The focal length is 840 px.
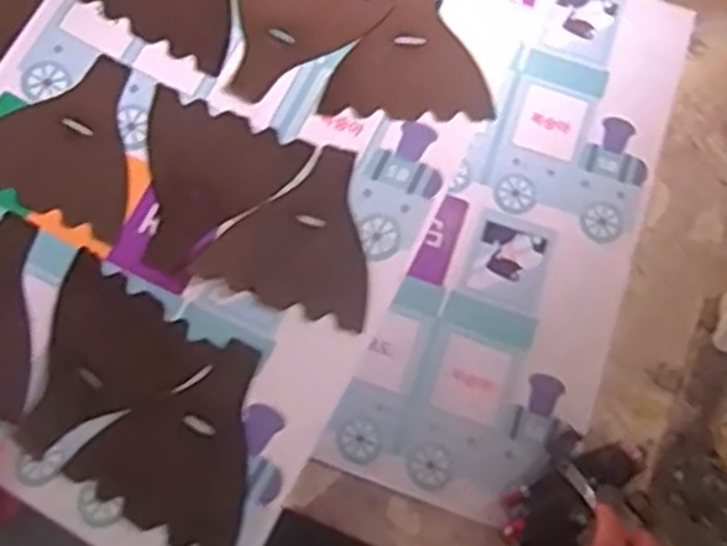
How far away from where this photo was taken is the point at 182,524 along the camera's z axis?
1.910ft

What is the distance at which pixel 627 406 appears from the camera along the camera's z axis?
72.3 cm

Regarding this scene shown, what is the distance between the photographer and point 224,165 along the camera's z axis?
26.90 inches

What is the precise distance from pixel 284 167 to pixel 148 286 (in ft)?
0.467

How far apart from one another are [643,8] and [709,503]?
1.475 ft

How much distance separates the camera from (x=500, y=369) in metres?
0.741

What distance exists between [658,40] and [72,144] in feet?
1.792

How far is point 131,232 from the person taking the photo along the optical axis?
0.674 m

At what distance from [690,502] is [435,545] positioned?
208 millimetres

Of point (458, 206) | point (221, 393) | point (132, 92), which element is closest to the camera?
point (221, 393)

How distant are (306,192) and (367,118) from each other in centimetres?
8.1

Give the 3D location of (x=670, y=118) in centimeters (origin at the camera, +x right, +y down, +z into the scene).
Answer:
(28.9, -14.7, 78.2)

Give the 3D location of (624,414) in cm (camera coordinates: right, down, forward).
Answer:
(21.8, 11.5, 72.1)

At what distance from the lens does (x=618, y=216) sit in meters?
0.767

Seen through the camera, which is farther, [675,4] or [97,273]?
[675,4]

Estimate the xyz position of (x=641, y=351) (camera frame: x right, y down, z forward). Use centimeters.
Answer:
(23.9, 6.5, 73.6)

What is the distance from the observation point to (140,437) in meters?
0.617

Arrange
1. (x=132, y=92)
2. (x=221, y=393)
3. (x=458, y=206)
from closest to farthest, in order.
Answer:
(x=221, y=393)
(x=132, y=92)
(x=458, y=206)

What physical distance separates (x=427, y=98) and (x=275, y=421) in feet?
0.926

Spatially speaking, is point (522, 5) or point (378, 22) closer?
point (378, 22)

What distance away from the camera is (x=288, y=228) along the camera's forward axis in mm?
664

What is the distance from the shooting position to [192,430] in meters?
0.612

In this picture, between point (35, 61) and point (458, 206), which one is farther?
point (458, 206)
